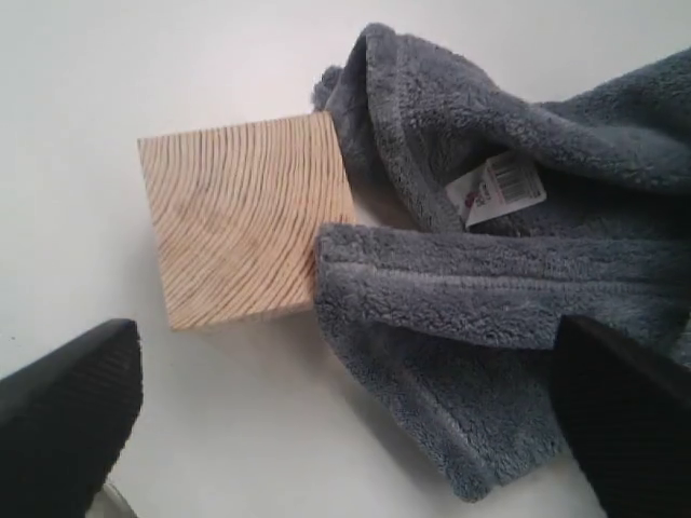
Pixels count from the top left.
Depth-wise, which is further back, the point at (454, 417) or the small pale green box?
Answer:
No small pale green box in view
Do you have the wooden cube in sight? Return a boolean.
Answer:
True
What's the camera depth reading for the point at (175, 173), in cm?
Answer:
21.2 cm
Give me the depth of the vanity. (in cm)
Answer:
No vanity visible
Can you see the towel? Return a boolean.
Answer:
True
